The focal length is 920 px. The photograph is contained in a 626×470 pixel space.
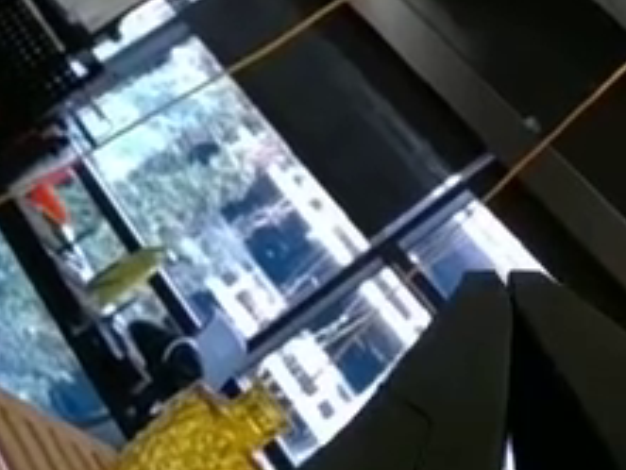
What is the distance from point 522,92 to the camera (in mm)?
3648

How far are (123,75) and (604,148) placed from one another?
2.013 metres

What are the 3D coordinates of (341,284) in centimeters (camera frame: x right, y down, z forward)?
(11.7, 18.5, 357.5)

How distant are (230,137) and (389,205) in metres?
0.716

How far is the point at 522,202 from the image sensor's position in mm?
3549

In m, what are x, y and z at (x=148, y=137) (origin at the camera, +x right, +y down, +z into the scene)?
(-0.664, -0.407, 3.837)

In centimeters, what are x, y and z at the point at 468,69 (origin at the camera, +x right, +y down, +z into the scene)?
(64.4, -68.3, 369.9)

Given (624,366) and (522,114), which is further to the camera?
(522,114)

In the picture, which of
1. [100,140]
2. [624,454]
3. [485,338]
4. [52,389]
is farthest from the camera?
[100,140]

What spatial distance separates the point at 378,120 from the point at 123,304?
1.466 meters

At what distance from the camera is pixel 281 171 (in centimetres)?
373.8

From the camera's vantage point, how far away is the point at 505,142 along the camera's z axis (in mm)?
3569

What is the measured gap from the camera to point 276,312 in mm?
3576

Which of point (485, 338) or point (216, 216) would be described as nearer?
point (485, 338)

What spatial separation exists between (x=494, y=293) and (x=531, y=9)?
3905 mm

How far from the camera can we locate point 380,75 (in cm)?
381.4

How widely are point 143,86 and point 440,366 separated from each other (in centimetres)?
394.6

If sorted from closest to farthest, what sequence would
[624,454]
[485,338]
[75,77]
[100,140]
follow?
[624,454]
[485,338]
[75,77]
[100,140]

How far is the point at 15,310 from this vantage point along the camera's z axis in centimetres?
347.7

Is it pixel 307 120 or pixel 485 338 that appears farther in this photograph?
pixel 307 120

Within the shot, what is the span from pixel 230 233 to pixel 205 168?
0.976 ft

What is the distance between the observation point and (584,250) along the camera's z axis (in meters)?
3.414

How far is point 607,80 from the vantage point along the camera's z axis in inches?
142.30
